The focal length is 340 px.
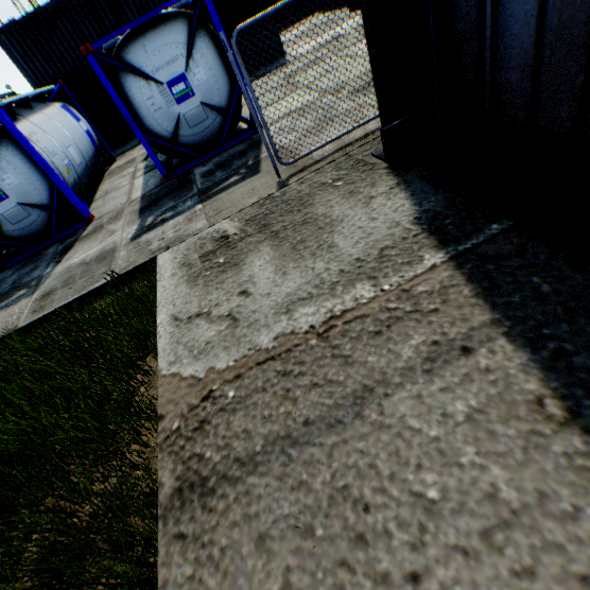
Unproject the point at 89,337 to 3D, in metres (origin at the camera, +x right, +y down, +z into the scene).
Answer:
(-2.82, 0.60, 4.52)

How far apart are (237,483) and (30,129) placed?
418 inches

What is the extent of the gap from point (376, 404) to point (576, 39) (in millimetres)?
2388

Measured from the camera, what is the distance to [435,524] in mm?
1477

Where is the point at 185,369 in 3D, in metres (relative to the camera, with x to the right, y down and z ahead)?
(-0.91, 0.63, 2.76)

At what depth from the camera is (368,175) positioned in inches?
159

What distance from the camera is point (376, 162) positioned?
4.20 meters

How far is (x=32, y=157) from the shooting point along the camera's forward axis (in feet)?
26.4

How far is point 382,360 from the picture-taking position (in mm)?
2179

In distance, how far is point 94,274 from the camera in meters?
6.29

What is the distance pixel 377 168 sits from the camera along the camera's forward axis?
13.4 feet

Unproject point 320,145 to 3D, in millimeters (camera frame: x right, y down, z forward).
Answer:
(456, -2632, 6198)

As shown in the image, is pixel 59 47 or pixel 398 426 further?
pixel 59 47

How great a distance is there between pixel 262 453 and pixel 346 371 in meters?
0.73

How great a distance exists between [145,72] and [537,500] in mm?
9749

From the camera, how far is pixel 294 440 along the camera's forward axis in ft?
6.51

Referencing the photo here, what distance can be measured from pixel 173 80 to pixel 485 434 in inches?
365

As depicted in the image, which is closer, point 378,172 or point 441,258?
point 441,258

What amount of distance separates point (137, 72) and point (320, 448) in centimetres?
904

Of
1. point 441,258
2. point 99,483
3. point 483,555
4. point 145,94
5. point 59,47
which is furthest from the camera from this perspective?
point 59,47

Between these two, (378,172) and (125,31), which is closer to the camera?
(378,172)

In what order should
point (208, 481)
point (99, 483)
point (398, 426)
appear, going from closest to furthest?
1. point (398, 426)
2. point (208, 481)
3. point (99, 483)

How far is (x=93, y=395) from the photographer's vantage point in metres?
3.65
